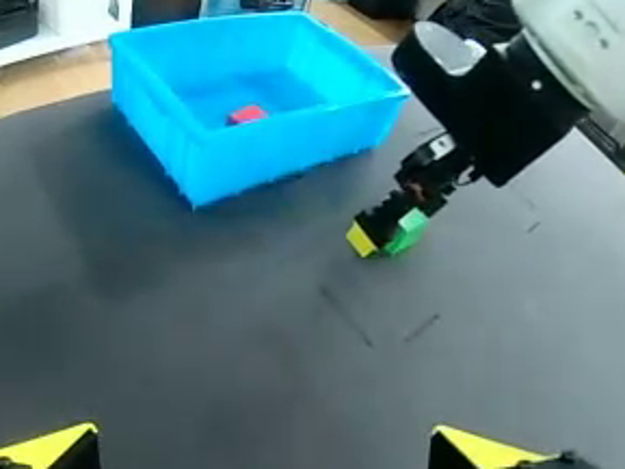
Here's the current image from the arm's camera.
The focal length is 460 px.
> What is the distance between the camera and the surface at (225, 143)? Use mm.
293 millimeters
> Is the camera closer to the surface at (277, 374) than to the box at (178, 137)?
yes
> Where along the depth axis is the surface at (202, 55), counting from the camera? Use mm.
410 millimeters
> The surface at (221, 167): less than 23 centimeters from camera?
no
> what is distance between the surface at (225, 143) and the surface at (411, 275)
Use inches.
6.8 inches
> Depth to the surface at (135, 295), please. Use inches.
10.6 inches
